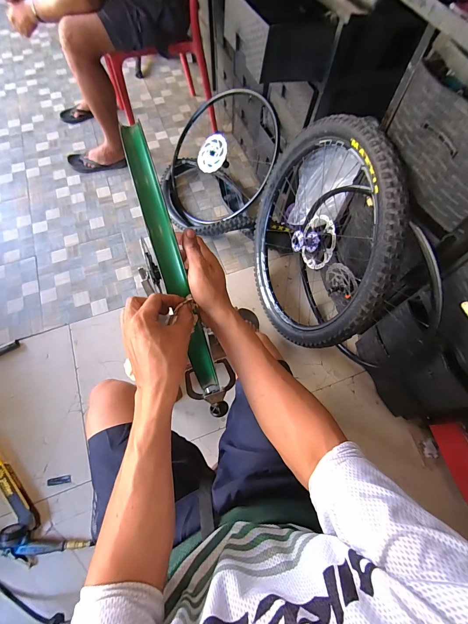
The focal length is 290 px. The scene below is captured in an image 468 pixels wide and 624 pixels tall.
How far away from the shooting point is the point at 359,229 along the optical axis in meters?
0.89

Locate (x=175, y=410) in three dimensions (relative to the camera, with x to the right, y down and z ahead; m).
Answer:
(-0.212, 0.358, 1.033)

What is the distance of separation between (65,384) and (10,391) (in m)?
0.20

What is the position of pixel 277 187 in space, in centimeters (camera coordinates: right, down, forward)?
(16.7, -47.6, 109.0)

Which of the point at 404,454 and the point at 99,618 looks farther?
the point at 404,454

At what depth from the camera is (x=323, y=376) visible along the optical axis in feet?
3.63

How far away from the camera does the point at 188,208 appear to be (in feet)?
4.73

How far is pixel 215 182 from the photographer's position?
1477 mm

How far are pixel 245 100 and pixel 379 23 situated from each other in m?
0.75

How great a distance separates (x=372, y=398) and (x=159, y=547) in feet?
3.12

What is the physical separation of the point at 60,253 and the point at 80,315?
35.1 centimetres

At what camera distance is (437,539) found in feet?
0.79

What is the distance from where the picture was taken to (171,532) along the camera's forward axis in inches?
13.44

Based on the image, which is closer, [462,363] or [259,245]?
[462,363]

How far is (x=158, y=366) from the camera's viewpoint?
13.07 inches

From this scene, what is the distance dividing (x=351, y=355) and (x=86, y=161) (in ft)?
5.45

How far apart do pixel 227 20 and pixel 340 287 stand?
2.981 ft

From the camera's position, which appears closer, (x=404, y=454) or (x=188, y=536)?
(x=188, y=536)

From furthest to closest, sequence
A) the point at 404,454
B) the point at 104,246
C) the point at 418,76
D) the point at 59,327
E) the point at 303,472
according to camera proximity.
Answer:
the point at 104,246 → the point at 59,327 → the point at 404,454 → the point at 418,76 → the point at 303,472

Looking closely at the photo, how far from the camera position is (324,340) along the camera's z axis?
33.16 inches

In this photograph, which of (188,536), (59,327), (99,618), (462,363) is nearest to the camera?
(99,618)

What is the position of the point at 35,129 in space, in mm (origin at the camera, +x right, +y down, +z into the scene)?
(-1174, -1076, 1686)

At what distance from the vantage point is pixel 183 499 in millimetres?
486
